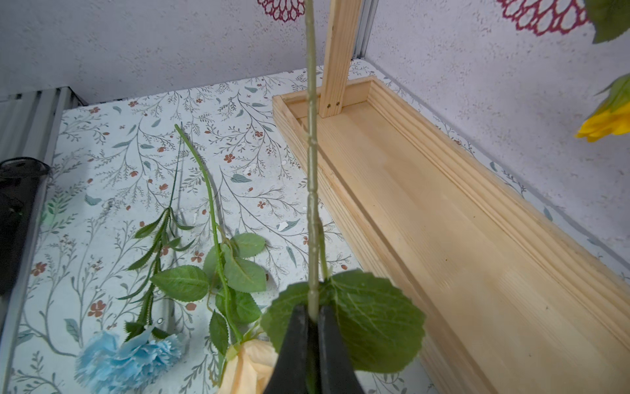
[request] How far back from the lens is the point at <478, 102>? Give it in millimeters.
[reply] 469
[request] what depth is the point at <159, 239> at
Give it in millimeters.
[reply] 272
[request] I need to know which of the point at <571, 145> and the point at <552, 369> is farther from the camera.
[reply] point at <571, 145>
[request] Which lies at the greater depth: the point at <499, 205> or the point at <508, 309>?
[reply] point at <499, 205>
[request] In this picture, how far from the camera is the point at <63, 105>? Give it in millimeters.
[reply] 425
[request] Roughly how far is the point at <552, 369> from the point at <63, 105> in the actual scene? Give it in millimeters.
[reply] 836
